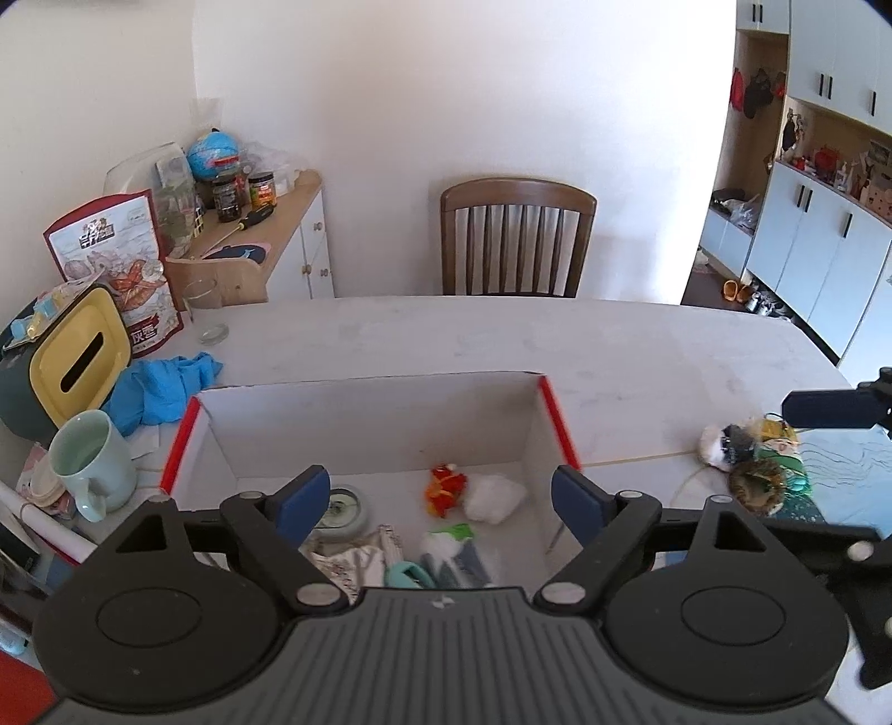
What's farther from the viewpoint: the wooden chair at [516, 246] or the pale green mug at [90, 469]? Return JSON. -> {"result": "wooden chair"}
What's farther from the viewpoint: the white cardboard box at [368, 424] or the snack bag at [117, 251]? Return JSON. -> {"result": "snack bag"}
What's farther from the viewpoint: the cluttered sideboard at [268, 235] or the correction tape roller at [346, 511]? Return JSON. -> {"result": "cluttered sideboard"}
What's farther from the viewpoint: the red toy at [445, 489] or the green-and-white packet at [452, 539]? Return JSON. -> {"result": "red toy"}
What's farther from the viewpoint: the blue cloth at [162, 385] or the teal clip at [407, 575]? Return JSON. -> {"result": "blue cloth"}
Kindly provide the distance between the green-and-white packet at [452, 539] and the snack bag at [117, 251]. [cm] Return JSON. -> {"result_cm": 53.4}
